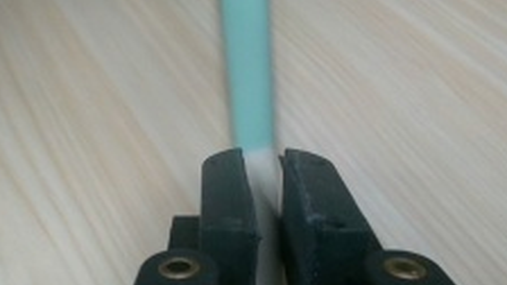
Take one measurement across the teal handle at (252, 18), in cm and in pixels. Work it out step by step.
True span ≈ 1.3 cm
Opposite edges: (223, 20), (268, 17)
Span in the image = √((268 − 223)² + (20 − 17)²) = 45 px
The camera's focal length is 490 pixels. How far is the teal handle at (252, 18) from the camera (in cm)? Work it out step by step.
Distance = focal length × true span / span in the image = 490 × 1.3 / 45 = 14.2 cm
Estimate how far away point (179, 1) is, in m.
0.151
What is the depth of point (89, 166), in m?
0.125
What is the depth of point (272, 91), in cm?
12.9
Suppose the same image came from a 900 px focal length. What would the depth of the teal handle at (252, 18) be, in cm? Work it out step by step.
Distance = focal length × true span / span in the image = 900 × 1.3 / 45 = 26.0 cm
